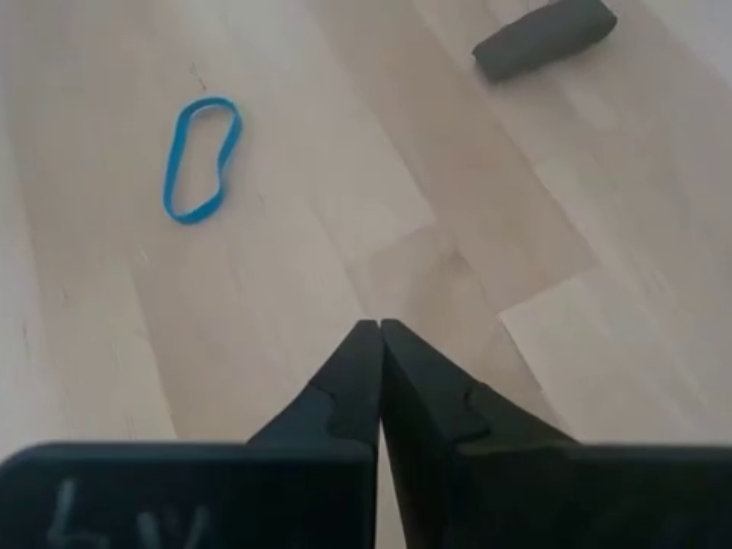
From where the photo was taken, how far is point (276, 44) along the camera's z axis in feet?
0.888

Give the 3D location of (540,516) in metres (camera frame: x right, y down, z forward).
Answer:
(0.015, 0.020, 0.043)

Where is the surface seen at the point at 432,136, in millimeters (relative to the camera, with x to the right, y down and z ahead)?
(31, -66, 238)

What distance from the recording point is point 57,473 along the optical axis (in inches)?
1.29

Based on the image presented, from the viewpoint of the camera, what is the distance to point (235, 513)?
0.114 feet

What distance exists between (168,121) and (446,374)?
0.777ft

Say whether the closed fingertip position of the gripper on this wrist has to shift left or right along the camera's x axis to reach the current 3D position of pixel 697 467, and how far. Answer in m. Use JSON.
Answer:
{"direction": "right", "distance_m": 0.021}

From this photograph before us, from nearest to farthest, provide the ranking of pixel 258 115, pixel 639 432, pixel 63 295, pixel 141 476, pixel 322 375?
1. pixel 141 476
2. pixel 322 375
3. pixel 639 432
4. pixel 63 295
5. pixel 258 115

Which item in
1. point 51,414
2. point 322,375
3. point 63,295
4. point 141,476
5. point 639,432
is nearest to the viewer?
point 141,476

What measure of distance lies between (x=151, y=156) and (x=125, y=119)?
0.033m

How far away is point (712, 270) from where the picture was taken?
0.202 metres

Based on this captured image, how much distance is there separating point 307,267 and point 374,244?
0.031 metres

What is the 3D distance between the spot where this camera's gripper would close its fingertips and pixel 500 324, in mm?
106

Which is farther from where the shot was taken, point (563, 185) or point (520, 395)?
point (563, 185)

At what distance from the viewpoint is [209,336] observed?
0.699 ft

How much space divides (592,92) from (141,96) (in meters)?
0.234

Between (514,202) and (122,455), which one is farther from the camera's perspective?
(514,202)

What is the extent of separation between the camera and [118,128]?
262mm

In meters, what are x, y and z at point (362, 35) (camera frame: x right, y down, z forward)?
(-0.003, -0.129, 0.266)

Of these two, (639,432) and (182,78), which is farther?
(182,78)

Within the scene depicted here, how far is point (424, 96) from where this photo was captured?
24.7 cm

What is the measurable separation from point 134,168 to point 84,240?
0.148ft

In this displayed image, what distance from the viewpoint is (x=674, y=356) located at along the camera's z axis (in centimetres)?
19.2

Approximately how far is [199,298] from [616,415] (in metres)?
0.175

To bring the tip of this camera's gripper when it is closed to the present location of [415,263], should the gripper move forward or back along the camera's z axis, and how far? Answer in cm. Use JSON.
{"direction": "forward", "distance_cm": 10.6}

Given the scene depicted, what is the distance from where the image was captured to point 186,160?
0.249 m

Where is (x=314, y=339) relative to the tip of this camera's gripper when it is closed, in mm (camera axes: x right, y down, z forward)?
(-24, 9, 98)
